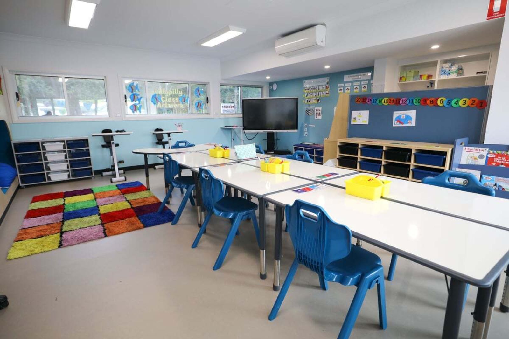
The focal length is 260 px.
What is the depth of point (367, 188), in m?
1.714
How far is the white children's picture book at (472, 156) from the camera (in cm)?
297.5
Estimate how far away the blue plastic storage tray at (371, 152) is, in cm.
408.2
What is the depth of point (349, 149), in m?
4.410
